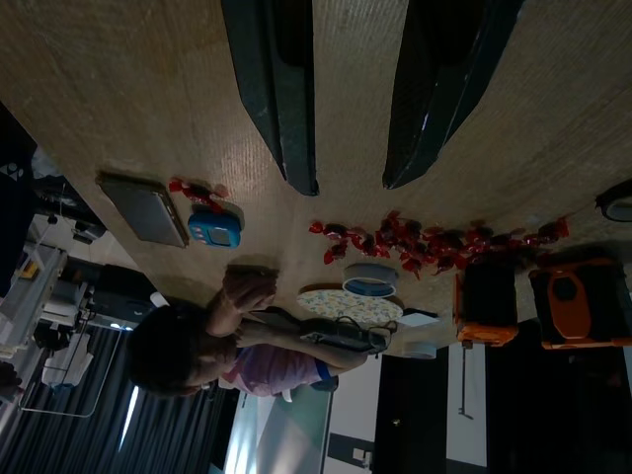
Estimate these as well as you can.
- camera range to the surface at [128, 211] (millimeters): 466
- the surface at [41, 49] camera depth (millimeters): 260
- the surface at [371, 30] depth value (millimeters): 212
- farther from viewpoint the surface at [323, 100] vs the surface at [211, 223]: surface at [211, 223]
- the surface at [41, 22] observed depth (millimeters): 239
